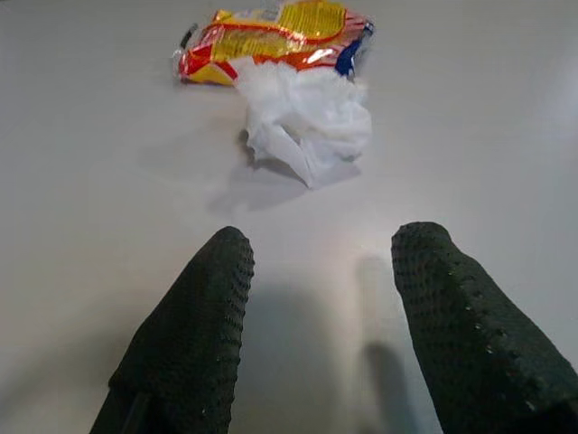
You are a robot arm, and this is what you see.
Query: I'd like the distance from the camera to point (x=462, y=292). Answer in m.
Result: Roughly 0.07 m from the viewpoint.
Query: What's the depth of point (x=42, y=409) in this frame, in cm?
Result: It's roughly 10 cm from the lens.
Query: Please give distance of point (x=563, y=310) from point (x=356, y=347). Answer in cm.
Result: ~7 cm
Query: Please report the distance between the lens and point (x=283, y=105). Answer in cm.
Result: About 16 cm.
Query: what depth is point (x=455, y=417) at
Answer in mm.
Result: 68 mm, roughly.
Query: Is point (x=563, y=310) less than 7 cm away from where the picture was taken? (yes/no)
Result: No
